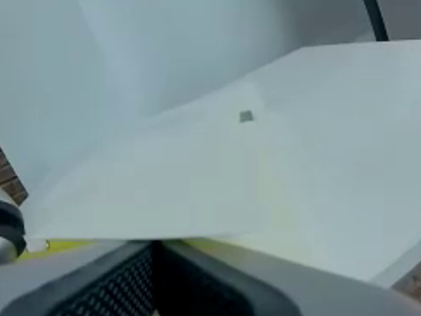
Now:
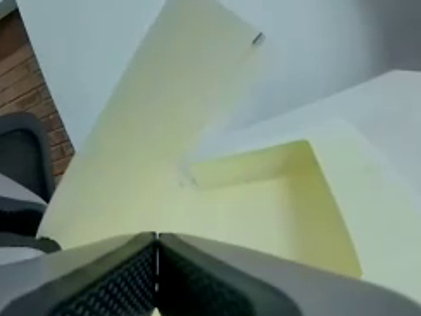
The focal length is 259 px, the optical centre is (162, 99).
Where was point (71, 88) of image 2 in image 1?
out of view
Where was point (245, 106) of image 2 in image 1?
[169, 96]
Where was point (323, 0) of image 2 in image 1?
out of view
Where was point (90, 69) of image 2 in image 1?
[14, 75]
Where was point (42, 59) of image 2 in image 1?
out of view
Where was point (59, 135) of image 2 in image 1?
out of view
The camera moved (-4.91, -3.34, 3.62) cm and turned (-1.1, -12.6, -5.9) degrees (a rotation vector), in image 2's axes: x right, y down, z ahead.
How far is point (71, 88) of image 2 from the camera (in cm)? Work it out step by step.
Same point in image 1: out of view, so can't triangulate
Estimated depth ≈ 71.0 cm
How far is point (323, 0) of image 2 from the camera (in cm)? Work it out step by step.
Same point in image 1: out of view, so can't triangulate
Estimated depth ≈ 69.8 cm
